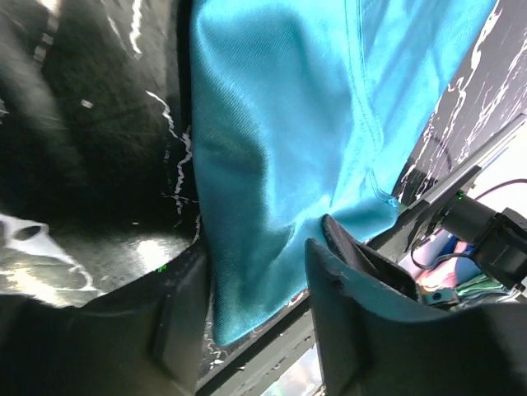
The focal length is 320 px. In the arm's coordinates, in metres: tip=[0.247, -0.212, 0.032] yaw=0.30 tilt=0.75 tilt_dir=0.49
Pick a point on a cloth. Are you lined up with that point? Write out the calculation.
Cloth: at (315, 94)
Where the gripper would land, going straight down: (260, 242)
Offset right in the picture: about 0.041 m
Offset up in the picture: about 0.056 m
Picture right, in the arm's axes = (cos(yaw), sin(yaw)) = (cos(0.30), sin(0.30)) = (0.955, 0.296)
Picture up, in the arm's axes = (-sin(yaw), cos(yaw)) = (-0.296, 0.955)
Move = offset right * picture right + offset up * picture up = 0.041 * (0.955, 0.296) + 0.056 * (-0.296, 0.955) = (0.023, 0.066) m
Target = tip + move = (0.247, -0.212) + (0.023, 0.066) = (0.270, -0.146) m
Length of the move = sqrt(0.023^2 + 0.066^2) = 0.070 m
Lined up (within 0.02 m)? 0.070 >= 0.02, so no
